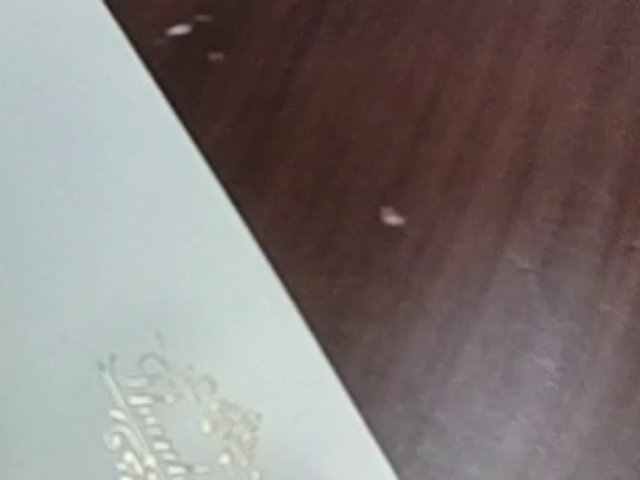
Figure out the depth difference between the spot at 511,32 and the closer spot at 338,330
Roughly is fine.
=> 3 cm
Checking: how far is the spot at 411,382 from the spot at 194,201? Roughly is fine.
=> 5 cm
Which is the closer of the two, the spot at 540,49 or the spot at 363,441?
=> the spot at 363,441
